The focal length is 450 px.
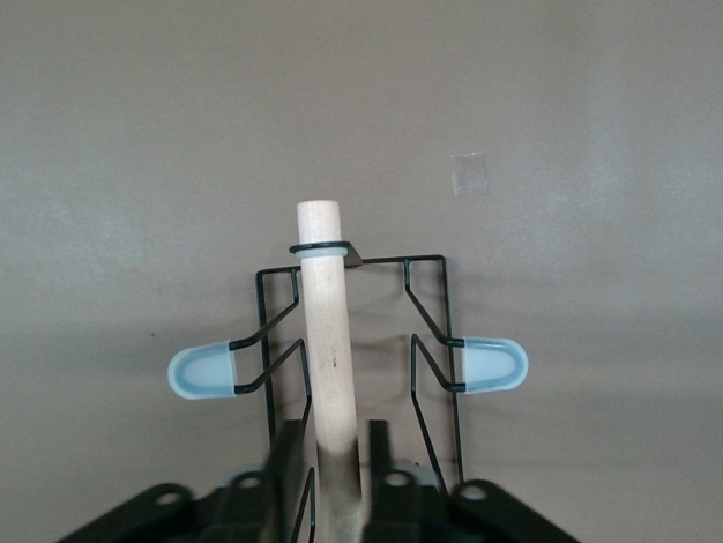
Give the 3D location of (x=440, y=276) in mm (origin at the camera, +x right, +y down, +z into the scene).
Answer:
(56, 4, 314)

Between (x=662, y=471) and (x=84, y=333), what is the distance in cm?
42.2

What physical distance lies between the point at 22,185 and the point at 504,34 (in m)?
0.364

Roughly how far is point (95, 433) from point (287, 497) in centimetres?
25.7

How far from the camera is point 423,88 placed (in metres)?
0.316

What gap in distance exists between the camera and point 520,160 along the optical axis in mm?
313

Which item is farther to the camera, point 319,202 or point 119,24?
point 119,24

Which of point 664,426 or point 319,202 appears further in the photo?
point 664,426

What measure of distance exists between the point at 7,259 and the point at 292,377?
0.227m

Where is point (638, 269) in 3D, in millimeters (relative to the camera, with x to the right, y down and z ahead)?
(193, -1, 309)

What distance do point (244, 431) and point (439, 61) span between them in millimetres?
297

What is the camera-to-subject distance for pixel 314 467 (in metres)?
0.304

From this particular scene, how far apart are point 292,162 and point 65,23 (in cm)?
19.7

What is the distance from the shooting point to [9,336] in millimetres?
326

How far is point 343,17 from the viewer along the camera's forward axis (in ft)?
1.046

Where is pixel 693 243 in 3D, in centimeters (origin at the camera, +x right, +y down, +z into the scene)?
(23.1, -2.0, 30.8)

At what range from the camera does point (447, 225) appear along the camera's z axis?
1.031ft

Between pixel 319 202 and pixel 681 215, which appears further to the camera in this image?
pixel 681 215

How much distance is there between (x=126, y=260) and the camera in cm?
32.3

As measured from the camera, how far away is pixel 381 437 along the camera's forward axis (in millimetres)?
146

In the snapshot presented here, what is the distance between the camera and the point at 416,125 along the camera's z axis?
316mm
